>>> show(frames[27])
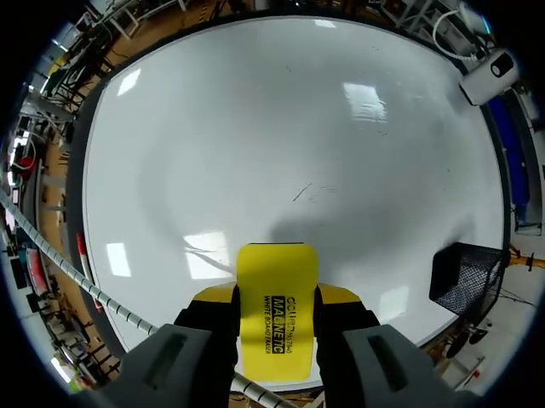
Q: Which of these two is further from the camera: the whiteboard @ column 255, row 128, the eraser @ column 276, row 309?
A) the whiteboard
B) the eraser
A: A
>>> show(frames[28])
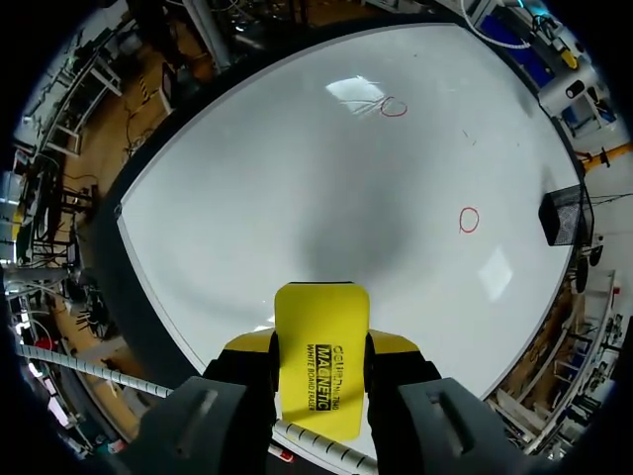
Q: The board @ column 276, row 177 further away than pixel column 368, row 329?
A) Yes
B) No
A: A
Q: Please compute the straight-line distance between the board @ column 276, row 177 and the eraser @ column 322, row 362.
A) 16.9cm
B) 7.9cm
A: A
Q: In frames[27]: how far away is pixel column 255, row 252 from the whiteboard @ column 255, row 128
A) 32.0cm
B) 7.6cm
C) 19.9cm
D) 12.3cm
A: D
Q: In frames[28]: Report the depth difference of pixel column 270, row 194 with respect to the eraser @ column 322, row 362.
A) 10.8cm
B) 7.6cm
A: A
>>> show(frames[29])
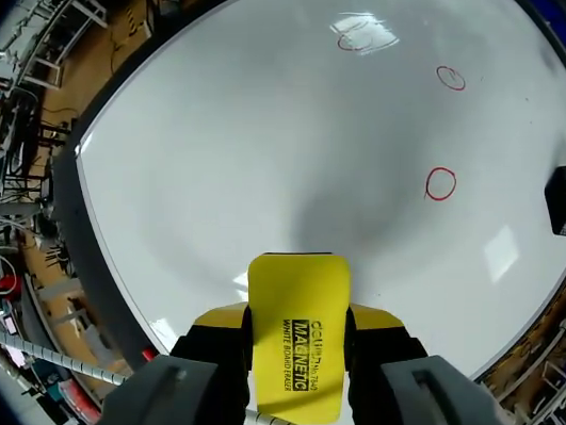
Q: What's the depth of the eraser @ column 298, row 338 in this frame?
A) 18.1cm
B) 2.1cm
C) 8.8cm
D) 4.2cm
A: C
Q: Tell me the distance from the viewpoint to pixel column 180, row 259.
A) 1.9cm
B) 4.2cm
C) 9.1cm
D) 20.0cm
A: D
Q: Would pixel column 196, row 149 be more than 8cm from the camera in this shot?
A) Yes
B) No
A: A
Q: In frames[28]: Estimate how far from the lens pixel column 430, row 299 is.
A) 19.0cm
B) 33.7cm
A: A
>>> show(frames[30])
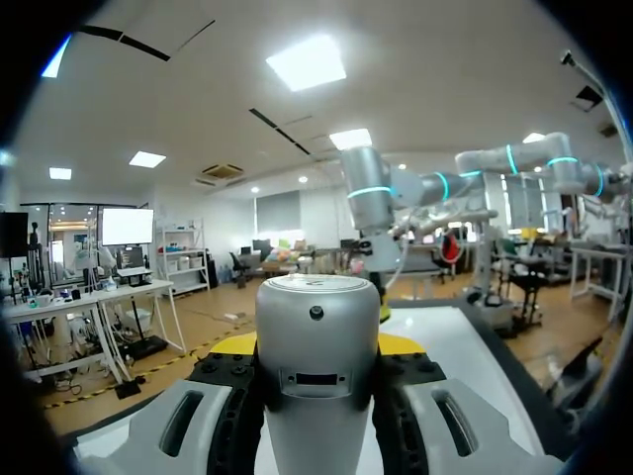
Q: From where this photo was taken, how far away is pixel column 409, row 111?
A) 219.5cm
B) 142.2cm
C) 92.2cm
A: A
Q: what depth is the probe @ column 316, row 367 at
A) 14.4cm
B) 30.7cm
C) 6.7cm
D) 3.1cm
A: C
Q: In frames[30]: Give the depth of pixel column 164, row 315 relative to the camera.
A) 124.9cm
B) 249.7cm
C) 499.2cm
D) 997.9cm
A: B
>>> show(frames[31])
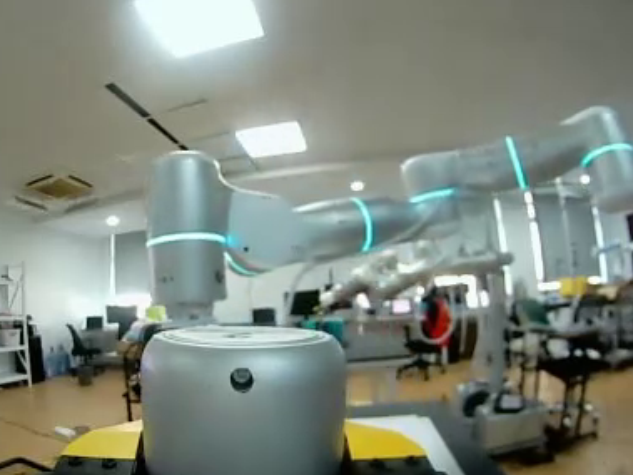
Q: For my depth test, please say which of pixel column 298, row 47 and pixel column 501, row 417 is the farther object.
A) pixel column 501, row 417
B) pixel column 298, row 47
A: B
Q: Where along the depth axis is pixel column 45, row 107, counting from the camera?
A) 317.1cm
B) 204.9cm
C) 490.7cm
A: B
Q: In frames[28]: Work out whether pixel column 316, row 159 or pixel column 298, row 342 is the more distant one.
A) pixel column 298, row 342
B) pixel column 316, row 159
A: B
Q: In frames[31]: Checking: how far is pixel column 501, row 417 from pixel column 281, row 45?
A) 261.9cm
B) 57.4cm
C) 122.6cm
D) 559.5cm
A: A
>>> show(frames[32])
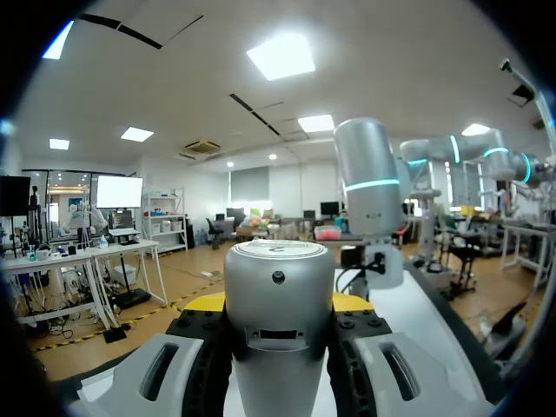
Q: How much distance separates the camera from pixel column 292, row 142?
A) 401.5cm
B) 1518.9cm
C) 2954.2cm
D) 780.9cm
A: A
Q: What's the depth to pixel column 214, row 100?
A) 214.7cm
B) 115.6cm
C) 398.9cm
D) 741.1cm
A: A
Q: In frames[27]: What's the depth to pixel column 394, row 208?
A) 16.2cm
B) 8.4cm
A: A
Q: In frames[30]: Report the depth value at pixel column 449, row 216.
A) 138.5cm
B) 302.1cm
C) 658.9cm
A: A
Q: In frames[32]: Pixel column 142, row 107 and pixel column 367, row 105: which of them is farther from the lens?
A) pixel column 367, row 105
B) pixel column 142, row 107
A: A
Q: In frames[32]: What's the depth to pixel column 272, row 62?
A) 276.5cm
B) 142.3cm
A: B
